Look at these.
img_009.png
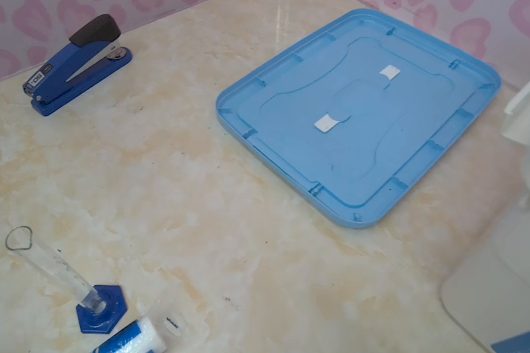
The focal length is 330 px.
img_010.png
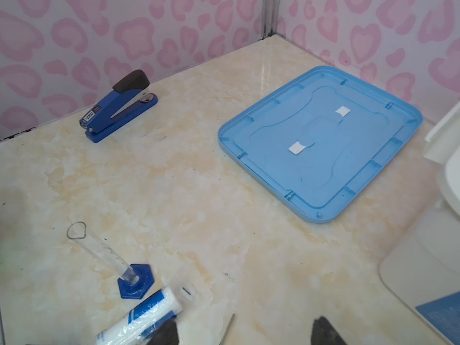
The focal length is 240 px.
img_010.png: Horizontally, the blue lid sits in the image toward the right.
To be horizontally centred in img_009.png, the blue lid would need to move left.
